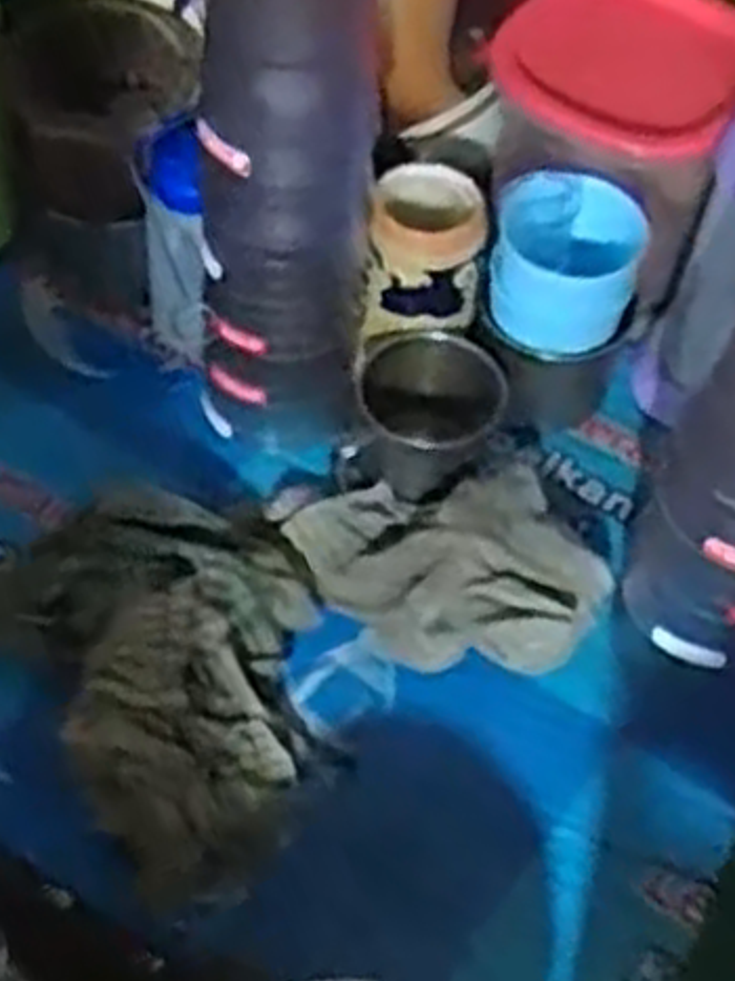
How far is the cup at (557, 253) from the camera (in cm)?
80.0
